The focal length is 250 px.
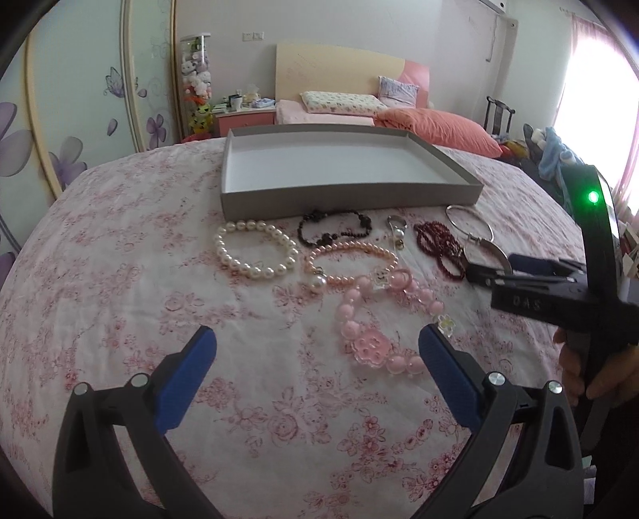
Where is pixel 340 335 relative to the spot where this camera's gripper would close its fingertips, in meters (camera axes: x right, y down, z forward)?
(0.015, 0.014, 0.024)

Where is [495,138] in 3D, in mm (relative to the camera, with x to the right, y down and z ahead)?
(1769, -1220, 1743)

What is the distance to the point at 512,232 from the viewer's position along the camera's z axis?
0.263 m

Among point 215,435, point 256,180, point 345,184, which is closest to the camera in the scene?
point 215,435

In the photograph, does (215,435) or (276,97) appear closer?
(215,435)

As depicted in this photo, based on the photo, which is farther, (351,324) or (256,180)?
(256,180)

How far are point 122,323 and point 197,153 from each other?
30.4 cm

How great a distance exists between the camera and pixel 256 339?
14.7cm

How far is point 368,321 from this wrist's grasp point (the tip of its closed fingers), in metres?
0.048

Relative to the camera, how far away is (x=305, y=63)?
5.149ft

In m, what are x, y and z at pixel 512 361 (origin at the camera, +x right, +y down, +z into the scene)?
(0.157, 0.082, 0.139)

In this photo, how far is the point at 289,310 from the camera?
16.4 centimetres

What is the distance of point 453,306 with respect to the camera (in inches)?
6.90

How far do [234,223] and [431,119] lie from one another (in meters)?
1.319

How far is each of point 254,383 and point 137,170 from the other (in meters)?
0.384

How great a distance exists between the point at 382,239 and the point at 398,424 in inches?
6.21

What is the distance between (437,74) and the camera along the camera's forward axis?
5.884ft

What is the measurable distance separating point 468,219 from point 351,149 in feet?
0.685

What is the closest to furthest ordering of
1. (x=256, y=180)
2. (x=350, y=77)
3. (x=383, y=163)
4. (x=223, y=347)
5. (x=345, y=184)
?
(x=223, y=347), (x=345, y=184), (x=256, y=180), (x=383, y=163), (x=350, y=77)

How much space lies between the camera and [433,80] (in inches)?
72.70

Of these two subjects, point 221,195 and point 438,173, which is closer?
point 221,195

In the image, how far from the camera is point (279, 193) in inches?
8.11

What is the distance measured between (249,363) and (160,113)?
1971mm

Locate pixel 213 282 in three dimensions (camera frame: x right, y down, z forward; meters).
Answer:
(-0.079, 0.017, 0.173)

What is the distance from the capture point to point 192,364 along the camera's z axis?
0.081 metres

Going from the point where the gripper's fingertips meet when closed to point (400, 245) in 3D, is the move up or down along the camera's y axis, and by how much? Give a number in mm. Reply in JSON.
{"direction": "up", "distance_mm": 48}

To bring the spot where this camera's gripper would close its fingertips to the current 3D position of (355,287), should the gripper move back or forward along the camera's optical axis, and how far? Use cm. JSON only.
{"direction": "forward", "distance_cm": 4.5}
